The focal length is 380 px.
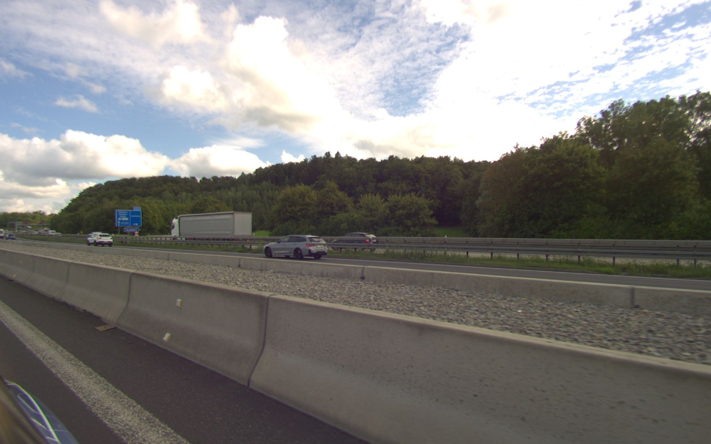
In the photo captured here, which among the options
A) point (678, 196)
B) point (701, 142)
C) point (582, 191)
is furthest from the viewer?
point (701, 142)

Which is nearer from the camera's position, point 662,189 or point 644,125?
point 662,189

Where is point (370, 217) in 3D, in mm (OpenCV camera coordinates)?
(1868, -527, 50018)

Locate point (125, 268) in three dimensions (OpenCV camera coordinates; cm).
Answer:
(-521, 102, 855)

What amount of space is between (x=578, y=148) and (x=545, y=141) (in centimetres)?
313

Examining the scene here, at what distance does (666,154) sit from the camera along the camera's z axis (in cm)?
2976

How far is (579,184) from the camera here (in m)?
35.9

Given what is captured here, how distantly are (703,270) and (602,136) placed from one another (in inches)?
1459

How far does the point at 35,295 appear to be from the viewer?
8779mm

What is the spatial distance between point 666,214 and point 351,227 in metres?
30.7

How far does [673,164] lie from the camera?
29.0 m

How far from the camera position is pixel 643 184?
30655mm

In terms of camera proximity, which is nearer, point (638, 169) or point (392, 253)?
point (392, 253)

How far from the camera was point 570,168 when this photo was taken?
31.6 metres

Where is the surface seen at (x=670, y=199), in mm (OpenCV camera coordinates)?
(23410, -1600, 29135)

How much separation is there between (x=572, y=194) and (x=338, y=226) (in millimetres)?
27077

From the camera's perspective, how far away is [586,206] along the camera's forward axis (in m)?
32.8

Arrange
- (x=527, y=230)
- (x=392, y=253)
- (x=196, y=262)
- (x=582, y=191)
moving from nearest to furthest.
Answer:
(x=196, y=262) < (x=392, y=253) < (x=582, y=191) < (x=527, y=230)

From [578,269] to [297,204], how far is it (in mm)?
46425

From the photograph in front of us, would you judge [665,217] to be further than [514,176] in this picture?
No

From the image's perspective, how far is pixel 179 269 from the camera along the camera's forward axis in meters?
7.85

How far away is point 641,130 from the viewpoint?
4258 cm

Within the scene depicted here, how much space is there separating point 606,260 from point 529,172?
17189 mm
